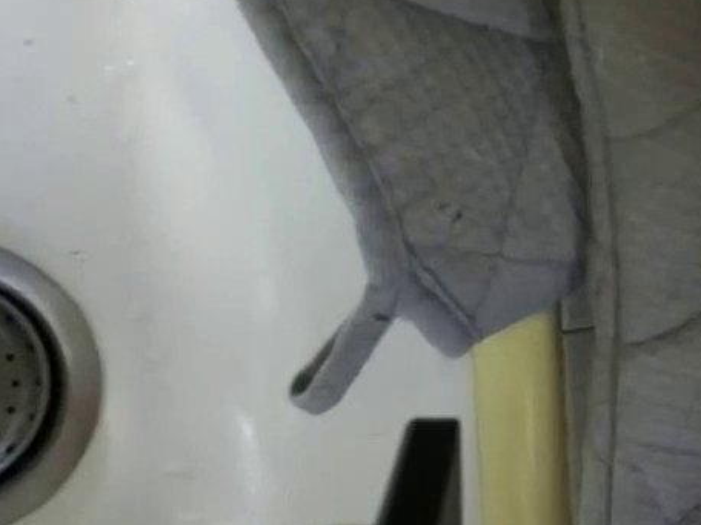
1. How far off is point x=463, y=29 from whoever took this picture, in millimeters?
Looks like 250 millimeters.
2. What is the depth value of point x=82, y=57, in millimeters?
Around 435 millimeters.
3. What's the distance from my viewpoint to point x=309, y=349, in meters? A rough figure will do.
0.45 meters, roughly.
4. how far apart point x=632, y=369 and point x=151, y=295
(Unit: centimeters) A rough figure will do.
Roughly 24 centimeters in a straight line.
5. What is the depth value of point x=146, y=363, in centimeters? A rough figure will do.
Roughly 46 centimeters.
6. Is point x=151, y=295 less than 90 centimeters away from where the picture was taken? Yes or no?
Yes
